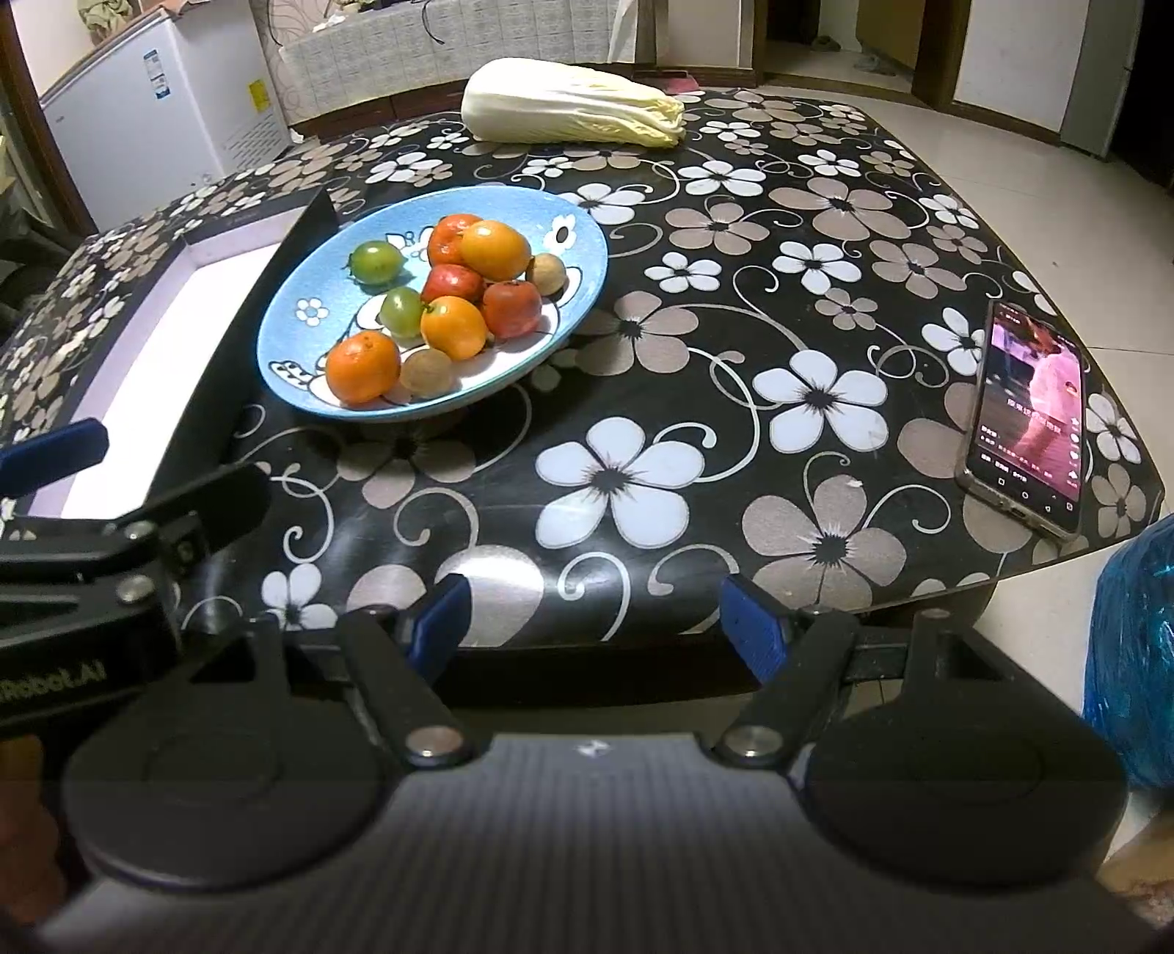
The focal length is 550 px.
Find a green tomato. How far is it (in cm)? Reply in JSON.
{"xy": [376, 263], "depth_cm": 30.7}
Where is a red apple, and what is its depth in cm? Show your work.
Pixel: (511, 306)
Endpoints: (483, 314), (541, 304)
Apparent size = √((541 − 483)² + (314 − 304)²) = 59 px
Real size ≈ 3.0 cm
Depth = focal length × real size / apparent size = 550 × 3.0 / 59 = 28.0 cm
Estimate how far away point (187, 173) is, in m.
1.372
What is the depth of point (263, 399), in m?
0.283
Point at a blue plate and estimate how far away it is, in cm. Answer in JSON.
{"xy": [320, 306], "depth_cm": 30.8}
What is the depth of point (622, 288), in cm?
31.3
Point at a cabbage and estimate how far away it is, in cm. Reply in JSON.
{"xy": [515, 100], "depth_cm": 40.5}
